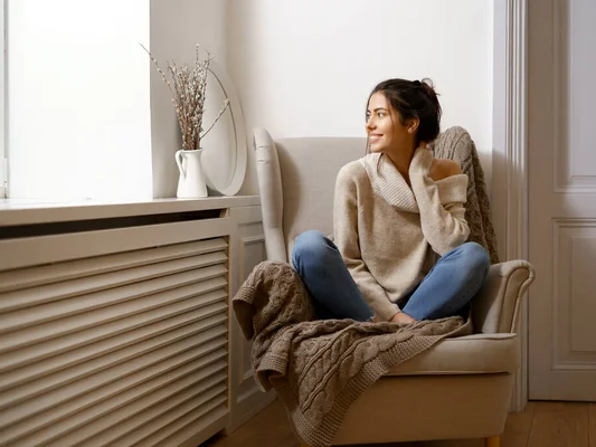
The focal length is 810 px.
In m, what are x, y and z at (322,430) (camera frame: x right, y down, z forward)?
(0.06, 0.49, 1.93)

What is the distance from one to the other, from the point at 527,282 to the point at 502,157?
0.74m

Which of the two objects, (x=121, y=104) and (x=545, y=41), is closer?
(x=121, y=104)

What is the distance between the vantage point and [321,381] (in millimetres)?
1906

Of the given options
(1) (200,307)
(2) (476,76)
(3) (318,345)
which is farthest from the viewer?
(2) (476,76)

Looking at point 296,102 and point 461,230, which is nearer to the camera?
point 461,230

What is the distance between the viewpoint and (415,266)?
234 centimetres

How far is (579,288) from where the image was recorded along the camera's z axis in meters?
2.88

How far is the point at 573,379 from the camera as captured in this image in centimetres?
291

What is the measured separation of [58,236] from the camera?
5.33ft

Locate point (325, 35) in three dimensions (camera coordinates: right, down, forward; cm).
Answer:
(10, -68, 292)

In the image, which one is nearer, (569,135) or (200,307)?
(200,307)

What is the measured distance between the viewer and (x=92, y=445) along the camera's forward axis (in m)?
1.73

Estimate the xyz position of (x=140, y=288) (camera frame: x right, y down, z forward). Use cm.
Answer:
(-38, 16, 195)

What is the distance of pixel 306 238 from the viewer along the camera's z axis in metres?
2.13

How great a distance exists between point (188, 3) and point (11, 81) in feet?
2.01

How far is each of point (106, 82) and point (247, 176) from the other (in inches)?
28.7

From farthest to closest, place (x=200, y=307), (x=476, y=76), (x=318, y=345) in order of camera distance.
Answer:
(x=476, y=76) > (x=200, y=307) > (x=318, y=345)

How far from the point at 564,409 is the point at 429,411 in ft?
3.40

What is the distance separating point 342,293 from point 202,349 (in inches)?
17.7

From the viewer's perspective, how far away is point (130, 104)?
2.41 metres

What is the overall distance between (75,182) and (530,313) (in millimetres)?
1634

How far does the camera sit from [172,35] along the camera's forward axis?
2537 mm
